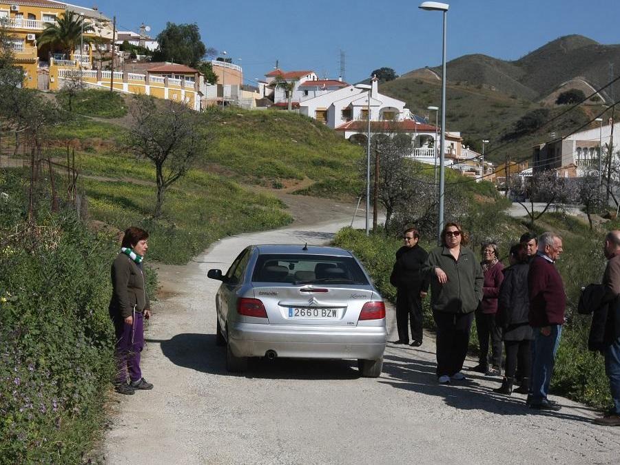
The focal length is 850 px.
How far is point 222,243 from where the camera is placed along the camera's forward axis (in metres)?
29.6

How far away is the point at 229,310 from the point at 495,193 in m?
58.4

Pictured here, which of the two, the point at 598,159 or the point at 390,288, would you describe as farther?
the point at 598,159

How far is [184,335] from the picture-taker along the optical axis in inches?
481

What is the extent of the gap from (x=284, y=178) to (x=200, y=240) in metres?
30.5

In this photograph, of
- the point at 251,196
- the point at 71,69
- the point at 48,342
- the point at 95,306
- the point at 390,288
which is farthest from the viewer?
the point at 71,69

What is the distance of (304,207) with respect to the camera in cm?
4945

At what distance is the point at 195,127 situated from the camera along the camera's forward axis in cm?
3248

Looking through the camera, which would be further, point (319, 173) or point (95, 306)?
point (319, 173)

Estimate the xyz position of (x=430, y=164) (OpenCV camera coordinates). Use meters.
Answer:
(9.83, -5.56, 69.62)

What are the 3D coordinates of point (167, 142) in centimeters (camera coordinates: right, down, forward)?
(-532, -335, 3147)

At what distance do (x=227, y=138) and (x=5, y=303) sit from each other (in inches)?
2403

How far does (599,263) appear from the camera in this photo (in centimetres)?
2026

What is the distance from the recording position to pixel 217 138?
65854mm

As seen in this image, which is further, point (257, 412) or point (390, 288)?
point (390, 288)

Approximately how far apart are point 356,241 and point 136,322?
21.4 m

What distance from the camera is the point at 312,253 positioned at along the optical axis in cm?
1018

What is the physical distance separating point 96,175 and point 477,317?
34089 mm

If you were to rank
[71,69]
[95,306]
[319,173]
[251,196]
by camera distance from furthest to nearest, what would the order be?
[71,69]
[319,173]
[251,196]
[95,306]

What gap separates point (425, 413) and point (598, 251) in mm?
16997

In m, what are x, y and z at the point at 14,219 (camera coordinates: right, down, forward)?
(-4.70, -0.21, 13.28)

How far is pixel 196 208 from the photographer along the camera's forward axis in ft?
120

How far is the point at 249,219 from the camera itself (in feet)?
126
